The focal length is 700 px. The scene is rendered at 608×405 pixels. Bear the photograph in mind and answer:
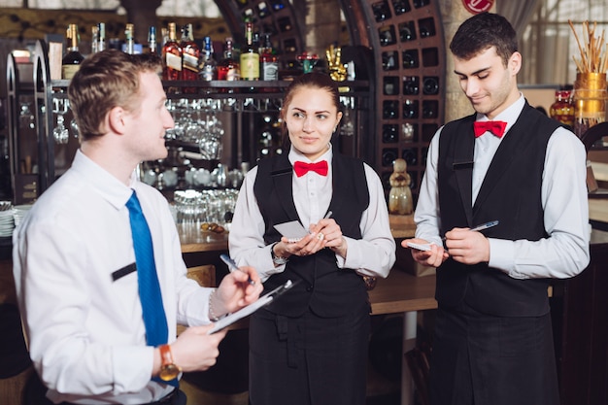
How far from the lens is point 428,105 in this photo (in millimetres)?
4055

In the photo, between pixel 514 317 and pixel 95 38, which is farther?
pixel 95 38

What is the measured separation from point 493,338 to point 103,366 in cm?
124

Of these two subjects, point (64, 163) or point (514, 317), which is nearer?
point (514, 317)

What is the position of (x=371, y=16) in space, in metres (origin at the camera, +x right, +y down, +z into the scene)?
(0.38, -1.04, 3.91)

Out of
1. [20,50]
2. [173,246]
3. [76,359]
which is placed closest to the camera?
[76,359]

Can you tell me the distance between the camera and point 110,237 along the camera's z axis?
4.91 feet

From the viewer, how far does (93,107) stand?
1497 millimetres

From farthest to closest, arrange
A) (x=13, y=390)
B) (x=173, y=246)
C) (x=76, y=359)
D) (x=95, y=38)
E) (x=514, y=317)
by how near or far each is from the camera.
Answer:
1. (x=95, y=38)
2. (x=13, y=390)
3. (x=514, y=317)
4. (x=173, y=246)
5. (x=76, y=359)

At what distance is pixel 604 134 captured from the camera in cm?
299

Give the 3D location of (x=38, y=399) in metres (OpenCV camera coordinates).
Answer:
(-1.19, 0.88, 3.12)

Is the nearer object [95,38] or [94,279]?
[94,279]

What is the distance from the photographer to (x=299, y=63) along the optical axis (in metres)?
4.24

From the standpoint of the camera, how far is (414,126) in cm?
408

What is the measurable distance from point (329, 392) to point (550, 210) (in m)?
0.94

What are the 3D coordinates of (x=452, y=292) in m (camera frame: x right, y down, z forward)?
(0.47, 0.29, 2.21)

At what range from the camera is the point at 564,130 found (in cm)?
207

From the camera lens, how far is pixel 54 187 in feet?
4.88

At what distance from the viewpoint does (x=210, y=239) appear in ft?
10.7

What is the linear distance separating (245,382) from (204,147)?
1.71 m

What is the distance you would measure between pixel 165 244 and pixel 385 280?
1978mm

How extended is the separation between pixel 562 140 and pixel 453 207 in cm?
39

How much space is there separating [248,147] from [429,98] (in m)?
2.13
